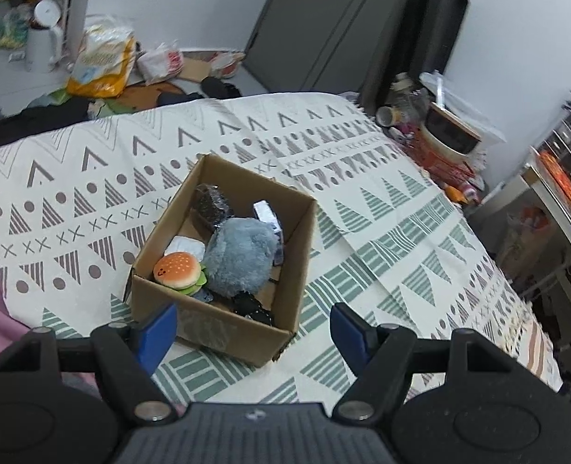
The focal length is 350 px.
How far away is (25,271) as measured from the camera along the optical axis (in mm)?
289

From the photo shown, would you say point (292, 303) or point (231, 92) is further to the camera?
point (231, 92)

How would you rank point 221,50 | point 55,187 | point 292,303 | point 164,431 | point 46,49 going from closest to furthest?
1. point 164,431
2. point 292,303
3. point 55,187
4. point 46,49
5. point 221,50

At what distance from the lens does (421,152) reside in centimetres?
78.8

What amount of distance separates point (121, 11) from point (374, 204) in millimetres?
1176

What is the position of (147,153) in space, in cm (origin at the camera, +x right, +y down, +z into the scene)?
(-19.8, -11.4, 46.4)

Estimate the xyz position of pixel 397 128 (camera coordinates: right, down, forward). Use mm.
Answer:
(330, -298, 944)

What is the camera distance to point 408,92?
0.874m

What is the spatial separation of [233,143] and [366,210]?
0.255 m

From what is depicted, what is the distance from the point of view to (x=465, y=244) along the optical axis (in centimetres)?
67.2

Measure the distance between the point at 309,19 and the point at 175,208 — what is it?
136.8 centimetres

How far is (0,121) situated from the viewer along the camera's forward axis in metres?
0.737

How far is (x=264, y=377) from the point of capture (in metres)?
0.339

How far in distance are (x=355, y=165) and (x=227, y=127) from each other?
25.9cm

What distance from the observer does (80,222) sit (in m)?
0.364

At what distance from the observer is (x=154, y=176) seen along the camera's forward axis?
452 millimetres

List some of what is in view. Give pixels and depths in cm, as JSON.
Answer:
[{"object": "patterned cream-and-green woven cloth", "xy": [375, 251], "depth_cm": 52.3}]

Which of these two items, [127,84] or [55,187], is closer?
[55,187]
